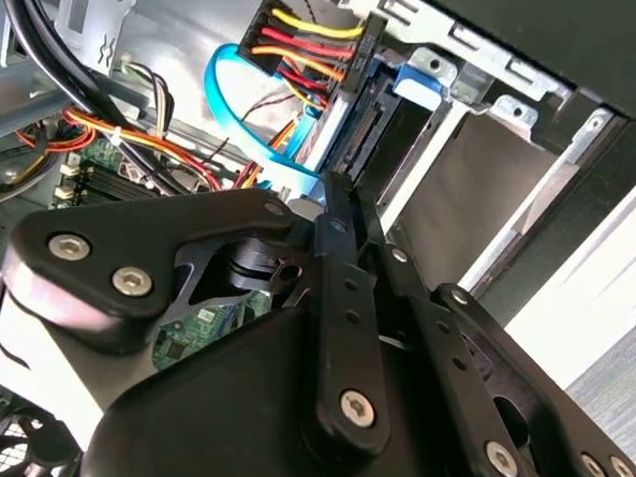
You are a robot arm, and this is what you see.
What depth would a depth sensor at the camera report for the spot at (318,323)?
8.0 centimeters
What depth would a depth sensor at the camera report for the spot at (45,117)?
24.8 centimeters
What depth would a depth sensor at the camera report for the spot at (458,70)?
15.0 centimeters
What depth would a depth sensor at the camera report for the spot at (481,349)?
10.3 centimeters
